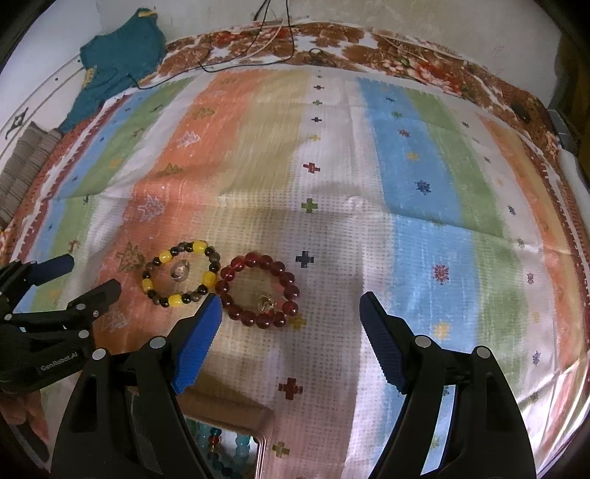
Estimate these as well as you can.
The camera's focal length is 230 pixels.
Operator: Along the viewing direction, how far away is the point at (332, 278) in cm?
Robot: 19.5 cm.
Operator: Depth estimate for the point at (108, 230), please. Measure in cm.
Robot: 21.7 cm.
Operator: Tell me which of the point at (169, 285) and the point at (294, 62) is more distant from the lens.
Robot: The point at (294, 62).
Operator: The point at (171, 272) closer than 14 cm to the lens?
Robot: No.
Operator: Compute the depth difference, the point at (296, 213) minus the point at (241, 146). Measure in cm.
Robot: -5.2 cm.
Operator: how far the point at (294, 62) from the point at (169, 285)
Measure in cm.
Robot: 55.5 cm.
